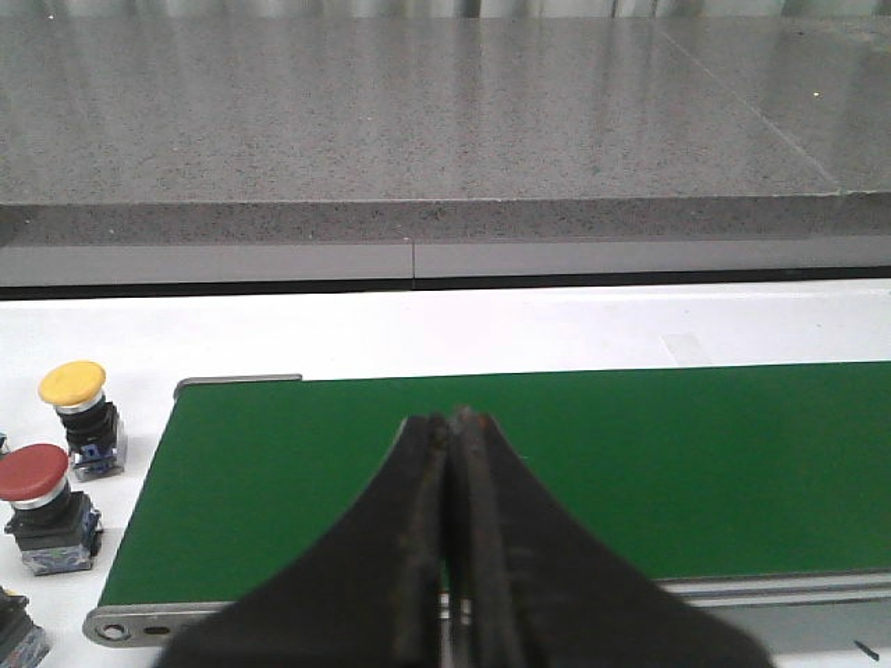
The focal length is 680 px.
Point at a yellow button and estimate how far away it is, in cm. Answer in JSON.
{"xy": [73, 383], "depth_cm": 42.6}
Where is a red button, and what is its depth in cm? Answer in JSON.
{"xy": [32, 469], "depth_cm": 36.9}
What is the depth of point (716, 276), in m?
0.657
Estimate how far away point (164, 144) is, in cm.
66.6
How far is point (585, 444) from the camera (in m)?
0.394
